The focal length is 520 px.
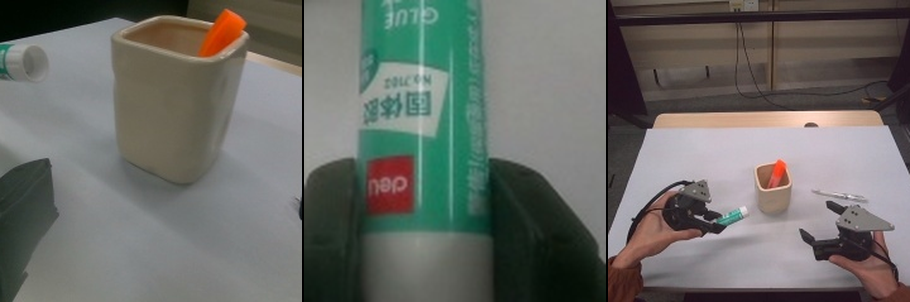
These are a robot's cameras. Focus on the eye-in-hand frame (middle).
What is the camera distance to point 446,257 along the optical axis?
0.079 meters

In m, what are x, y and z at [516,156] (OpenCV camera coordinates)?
(0.022, 0.002, 0.203)

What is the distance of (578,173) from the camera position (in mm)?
207

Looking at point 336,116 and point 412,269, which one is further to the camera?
point 336,116

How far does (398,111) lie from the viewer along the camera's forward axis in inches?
3.35

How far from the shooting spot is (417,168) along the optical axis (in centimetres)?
8.2

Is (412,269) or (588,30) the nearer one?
(412,269)

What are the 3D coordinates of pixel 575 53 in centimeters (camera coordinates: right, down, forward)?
(4.9, -4.0, 22.9)

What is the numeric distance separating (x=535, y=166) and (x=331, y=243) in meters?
0.144

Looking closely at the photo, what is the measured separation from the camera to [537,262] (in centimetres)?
6.9

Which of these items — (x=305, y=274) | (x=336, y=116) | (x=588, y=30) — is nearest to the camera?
(x=305, y=274)

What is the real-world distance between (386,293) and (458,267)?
1.2 cm

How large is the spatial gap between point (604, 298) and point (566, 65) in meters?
0.171

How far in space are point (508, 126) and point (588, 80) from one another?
0.138 ft

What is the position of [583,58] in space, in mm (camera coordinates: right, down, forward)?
(52, -38, 228)

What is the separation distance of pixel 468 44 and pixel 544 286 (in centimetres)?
4.2

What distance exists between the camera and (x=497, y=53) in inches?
8.62

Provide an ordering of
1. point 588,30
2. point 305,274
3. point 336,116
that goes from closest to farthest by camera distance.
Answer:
point 305,274 < point 336,116 < point 588,30

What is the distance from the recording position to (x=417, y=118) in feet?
0.276

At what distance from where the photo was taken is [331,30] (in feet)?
0.670

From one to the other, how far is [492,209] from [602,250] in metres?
0.122

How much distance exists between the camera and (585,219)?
20.0cm
